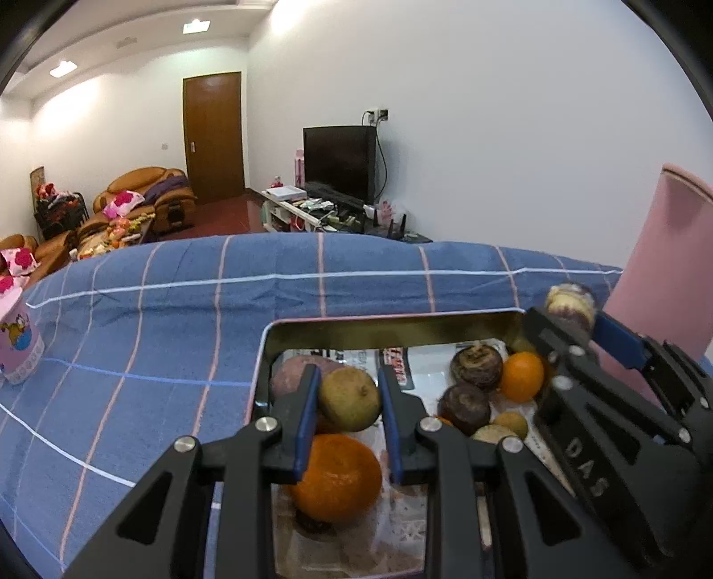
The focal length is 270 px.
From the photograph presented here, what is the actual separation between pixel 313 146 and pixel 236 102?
2.752m

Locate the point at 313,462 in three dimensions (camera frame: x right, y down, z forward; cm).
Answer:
(-1.6, 7.1, 10.7)

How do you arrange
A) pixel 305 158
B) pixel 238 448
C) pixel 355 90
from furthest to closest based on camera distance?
pixel 305 158 > pixel 355 90 > pixel 238 448

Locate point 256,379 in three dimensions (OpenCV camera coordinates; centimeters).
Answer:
(-4.8, 3.9, 13.3)

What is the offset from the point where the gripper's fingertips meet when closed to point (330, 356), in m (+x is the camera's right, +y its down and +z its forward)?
(-0.013, 0.003, 0.064)

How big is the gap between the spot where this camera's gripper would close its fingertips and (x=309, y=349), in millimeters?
68

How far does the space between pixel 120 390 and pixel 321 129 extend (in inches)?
71.41

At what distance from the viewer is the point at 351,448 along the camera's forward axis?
0.381 feet

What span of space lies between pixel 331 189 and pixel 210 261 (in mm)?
1605

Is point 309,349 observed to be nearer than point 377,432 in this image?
No

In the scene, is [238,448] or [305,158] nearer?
[238,448]

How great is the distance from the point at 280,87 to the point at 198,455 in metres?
3.176

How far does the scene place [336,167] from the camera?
1.536m

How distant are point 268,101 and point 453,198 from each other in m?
2.681

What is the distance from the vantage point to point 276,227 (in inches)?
83.66

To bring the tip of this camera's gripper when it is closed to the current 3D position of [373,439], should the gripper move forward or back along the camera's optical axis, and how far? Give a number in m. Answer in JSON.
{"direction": "forward", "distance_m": 0.022}

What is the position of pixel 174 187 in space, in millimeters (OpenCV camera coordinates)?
(-2084, -1404, 2560)

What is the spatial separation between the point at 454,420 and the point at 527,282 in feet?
0.555

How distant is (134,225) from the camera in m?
1.472

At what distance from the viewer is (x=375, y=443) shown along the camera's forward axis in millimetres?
151

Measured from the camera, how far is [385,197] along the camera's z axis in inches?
58.79

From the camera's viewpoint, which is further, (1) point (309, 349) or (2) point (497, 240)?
(2) point (497, 240)

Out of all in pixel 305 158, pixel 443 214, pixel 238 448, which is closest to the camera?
pixel 238 448

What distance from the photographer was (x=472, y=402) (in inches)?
5.77

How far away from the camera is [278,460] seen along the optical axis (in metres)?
0.067

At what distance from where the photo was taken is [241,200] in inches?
144.85

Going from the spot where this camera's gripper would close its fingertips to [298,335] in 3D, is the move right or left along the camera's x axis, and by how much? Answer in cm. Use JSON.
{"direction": "left", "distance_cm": 3.3}
